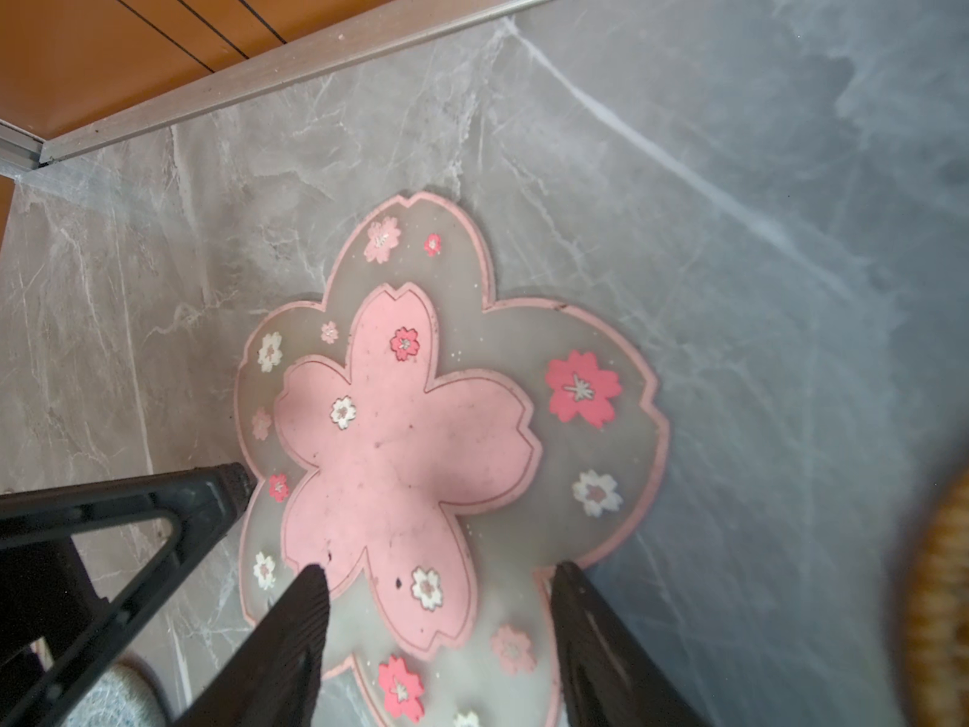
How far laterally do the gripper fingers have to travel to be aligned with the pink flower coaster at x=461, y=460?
right: 0.8 cm

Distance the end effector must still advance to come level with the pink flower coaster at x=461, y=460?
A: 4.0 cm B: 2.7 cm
B

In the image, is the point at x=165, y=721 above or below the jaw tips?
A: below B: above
A

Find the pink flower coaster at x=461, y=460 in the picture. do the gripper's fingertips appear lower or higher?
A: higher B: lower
B

